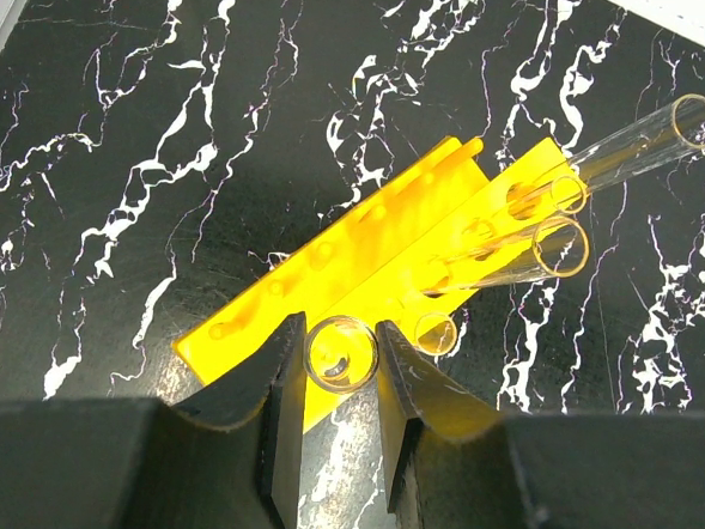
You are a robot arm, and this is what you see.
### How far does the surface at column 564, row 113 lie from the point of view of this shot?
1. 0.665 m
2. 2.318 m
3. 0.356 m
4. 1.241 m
3.

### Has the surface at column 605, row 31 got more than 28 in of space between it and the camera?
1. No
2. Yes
1.

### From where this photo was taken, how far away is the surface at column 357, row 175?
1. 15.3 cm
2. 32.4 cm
2.

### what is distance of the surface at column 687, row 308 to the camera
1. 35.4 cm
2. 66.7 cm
1.

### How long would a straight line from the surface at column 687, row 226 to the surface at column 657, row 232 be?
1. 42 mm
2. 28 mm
2.

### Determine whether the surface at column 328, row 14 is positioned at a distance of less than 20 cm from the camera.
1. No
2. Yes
1.

